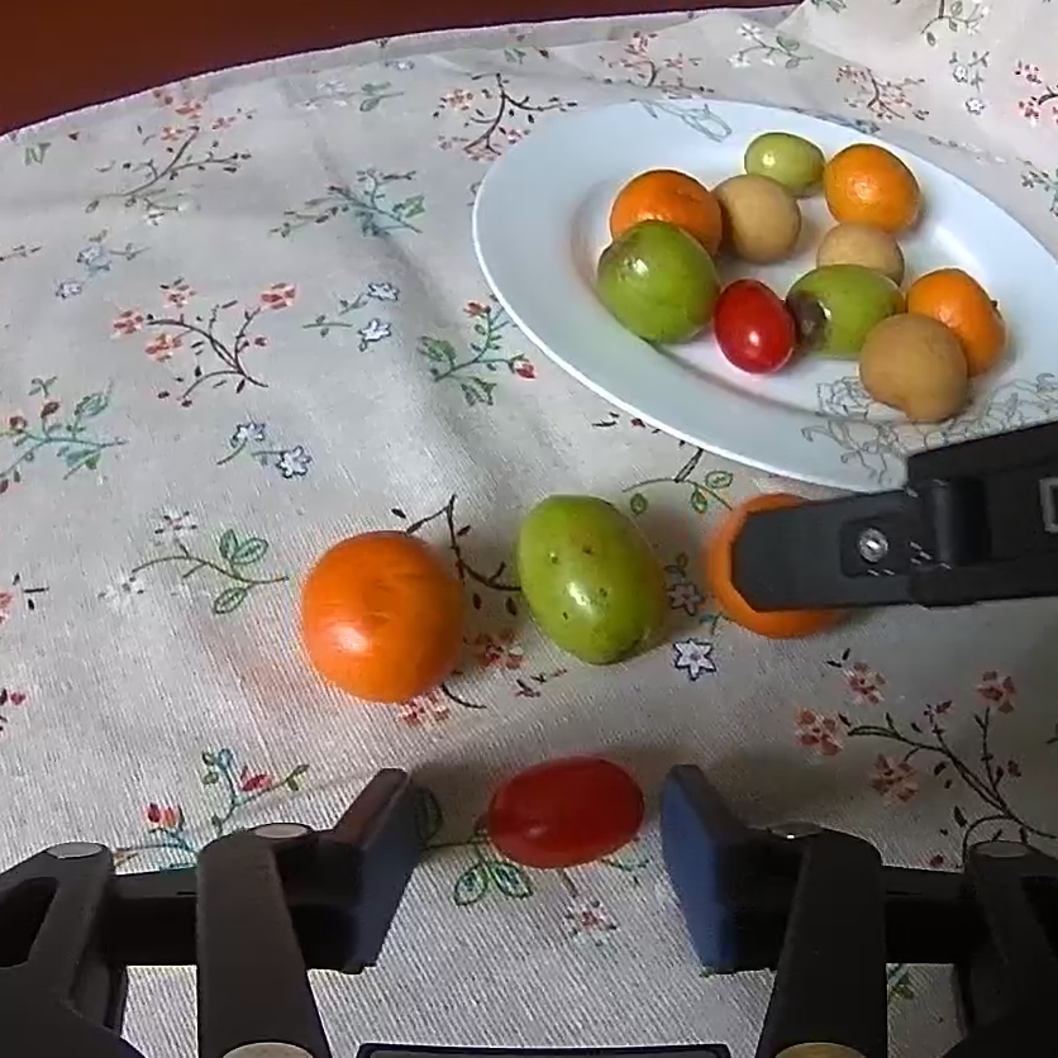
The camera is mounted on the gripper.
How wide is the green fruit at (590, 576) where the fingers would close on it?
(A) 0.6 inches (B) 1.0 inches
(B)
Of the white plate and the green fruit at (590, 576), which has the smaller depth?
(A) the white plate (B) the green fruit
(B)
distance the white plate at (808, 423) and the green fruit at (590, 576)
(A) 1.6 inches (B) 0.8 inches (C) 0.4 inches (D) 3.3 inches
(D)
